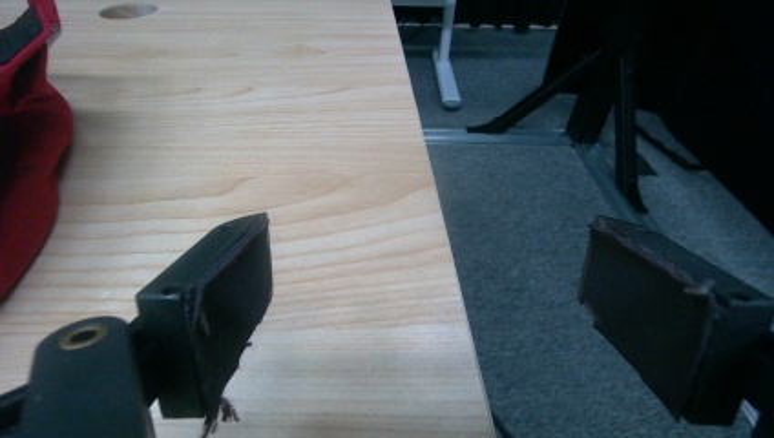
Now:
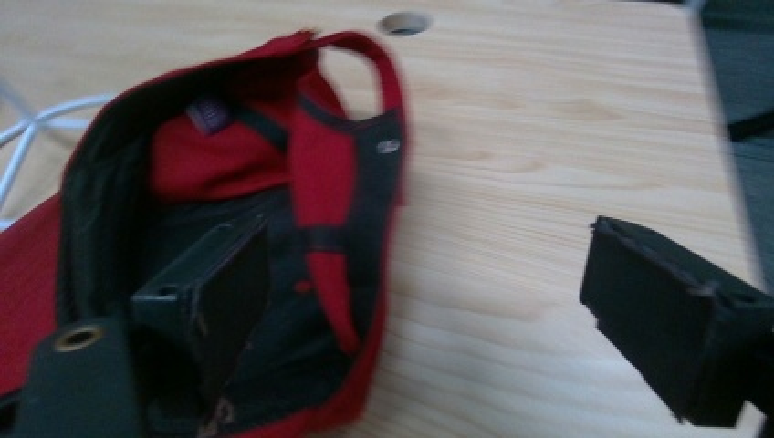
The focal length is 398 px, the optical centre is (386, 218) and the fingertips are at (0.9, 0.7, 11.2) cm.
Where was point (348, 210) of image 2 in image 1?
out of view
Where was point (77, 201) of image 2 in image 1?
out of view
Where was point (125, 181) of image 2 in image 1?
out of view
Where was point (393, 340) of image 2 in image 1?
[59, 243]
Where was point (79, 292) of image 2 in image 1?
out of view
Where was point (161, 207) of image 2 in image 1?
out of view
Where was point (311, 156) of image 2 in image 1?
out of view
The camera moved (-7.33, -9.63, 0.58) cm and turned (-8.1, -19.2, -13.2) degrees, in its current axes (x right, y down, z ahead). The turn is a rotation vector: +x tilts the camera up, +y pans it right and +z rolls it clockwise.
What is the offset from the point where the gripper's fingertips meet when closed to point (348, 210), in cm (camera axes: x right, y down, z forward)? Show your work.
Match in image 1: out of view, so can't triangulate
Estimated depth ≈ 18.8 cm
Right of the camera = (x - centre x) * depth / focal length = (348 - 386) * 18.8 / 398 = -1.8 cm
Down from the camera = (y - centre y) * depth / focal length = (210 - 218) * 18.8 / 398 = -0.4 cm
Offset = (right, down, depth) - fingertips = (-1.8, -0.4, 18.8) - (0.9, 0.7, 11.2) = (-2.7, -1.1, 7.6) cm
Is that point where the fingertips would close? no
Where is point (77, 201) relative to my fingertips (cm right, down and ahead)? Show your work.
Match in image 1: out of view, so can't triangulate
Estimated depth ≈ 19.5 cm
Right of the camera ≈ -15.3 cm
Down from the camera ≈ -0.8 cm
Offset = (right, down, depth) - fingertips = (-15.3, -0.8, 19.5) - (0.9, 0.7, 11.2) = (-16.2, -1.5, 8.3) cm
Is that point where the fingertips would close? no
